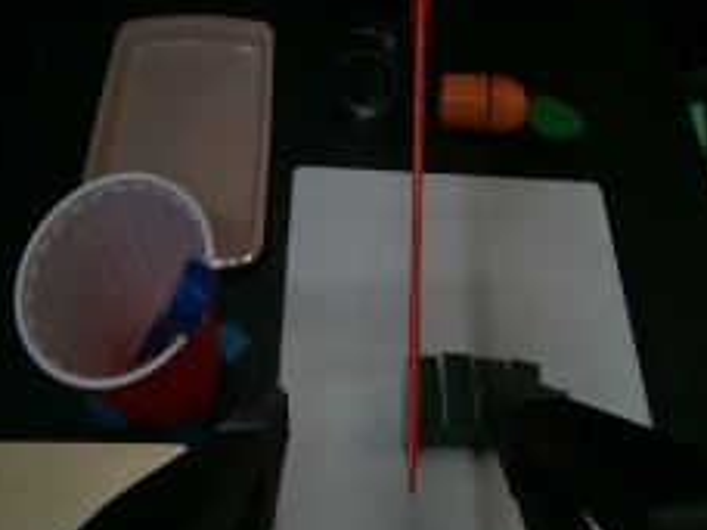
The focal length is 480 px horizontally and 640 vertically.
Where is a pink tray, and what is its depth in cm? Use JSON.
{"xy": [187, 100], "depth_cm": 48.7}
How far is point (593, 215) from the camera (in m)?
0.467
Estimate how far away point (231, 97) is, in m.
0.492
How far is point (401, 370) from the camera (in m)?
0.396
